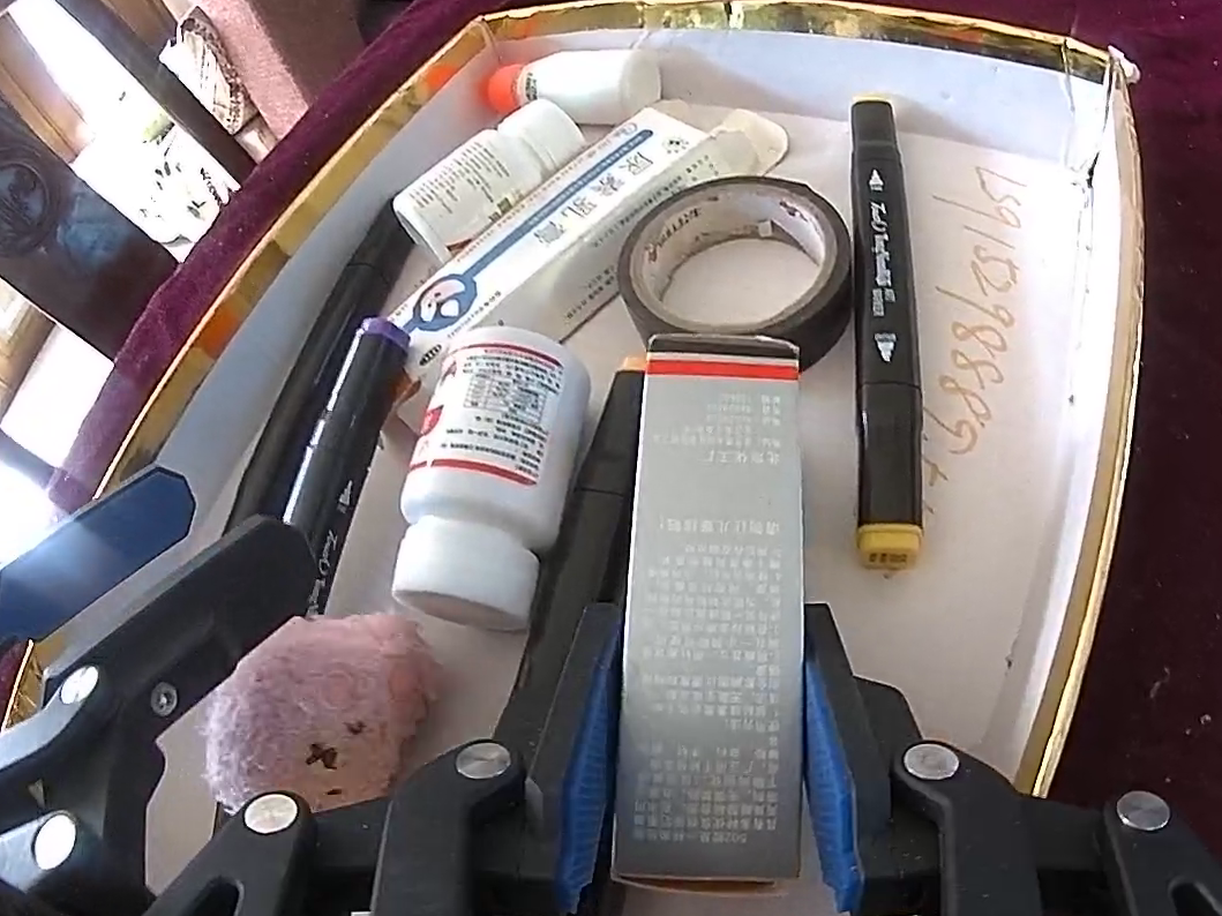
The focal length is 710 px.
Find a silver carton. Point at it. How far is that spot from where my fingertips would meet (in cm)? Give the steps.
Where the fingertips would meet: at (708, 645), depth ≈ 12.9 cm
Silver carton: at (711, 616), depth ≈ 10.5 cm
Forward = object depth - fingertip depth = 10.5 - 12.9 = -2.4 cm
Right of the fingertips ≈ 0.0 cm
Down from the fingertips ≈ -1.1 cm
Straight-line distance = √(forward² + right² + down²) = √((-2.4)² + 0.0² + (-1.1)²) = 2.6 cm
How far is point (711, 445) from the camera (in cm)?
12.0
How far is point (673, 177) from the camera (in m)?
0.191
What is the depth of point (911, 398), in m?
0.145
